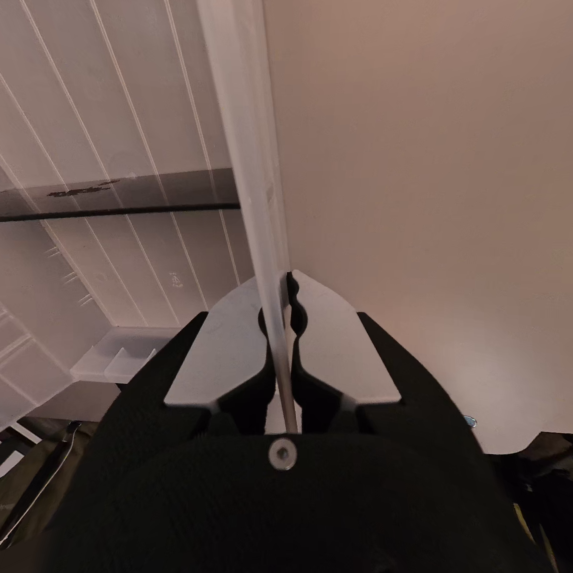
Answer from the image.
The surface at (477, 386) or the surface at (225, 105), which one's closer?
surface at (225, 105)
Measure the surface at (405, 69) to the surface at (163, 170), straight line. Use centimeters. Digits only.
13.5
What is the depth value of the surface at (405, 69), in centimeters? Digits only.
10.7
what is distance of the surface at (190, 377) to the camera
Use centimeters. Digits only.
7.0
